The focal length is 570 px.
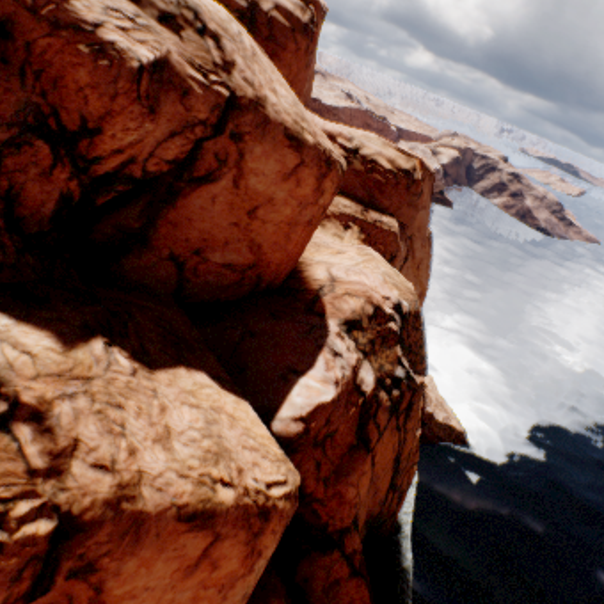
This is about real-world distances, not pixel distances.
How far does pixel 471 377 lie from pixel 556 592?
24.3 meters

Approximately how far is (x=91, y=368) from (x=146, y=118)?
8868 mm

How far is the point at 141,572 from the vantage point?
1627cm

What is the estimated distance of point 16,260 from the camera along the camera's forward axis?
1856cm

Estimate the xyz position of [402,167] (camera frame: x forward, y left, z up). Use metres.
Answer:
(46.93, -8.64, 11.46)

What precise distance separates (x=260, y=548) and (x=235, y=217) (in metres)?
13.3

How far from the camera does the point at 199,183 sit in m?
23.7

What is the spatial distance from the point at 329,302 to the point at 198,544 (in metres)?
14.2

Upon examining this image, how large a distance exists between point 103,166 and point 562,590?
126 ft

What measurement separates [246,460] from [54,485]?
20.2 ft

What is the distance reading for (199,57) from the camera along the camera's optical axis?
21885mm

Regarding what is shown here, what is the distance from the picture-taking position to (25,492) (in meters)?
14.1

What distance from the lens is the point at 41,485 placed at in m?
14.3

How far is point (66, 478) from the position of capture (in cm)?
1473

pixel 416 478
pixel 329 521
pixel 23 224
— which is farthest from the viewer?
pixel 416 478

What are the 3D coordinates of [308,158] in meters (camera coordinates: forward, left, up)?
(26.29, -0.38, 6.76)

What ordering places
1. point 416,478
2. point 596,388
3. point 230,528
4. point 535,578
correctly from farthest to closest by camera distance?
1. point 596,388
2. point 416,478
3. point 535,578
4. point 230,528

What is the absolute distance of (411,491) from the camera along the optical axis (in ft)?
136

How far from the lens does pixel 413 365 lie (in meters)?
32.7

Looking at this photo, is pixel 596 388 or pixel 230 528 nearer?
pixel 230 528

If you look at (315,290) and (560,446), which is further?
(560,446)

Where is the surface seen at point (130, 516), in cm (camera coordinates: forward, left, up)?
(1560, 434, -547)

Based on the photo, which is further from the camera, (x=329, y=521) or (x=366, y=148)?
(x=366, y=148)
